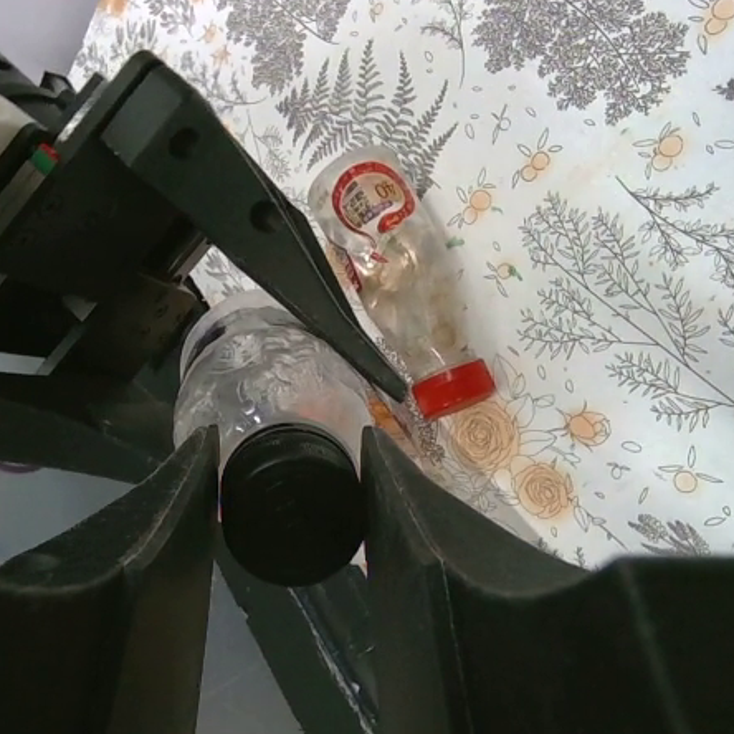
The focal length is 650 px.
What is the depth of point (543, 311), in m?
0.328
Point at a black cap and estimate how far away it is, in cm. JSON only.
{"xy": [293, 501], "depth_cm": 13.0}
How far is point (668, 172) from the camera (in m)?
0.291
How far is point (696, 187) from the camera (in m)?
0.282
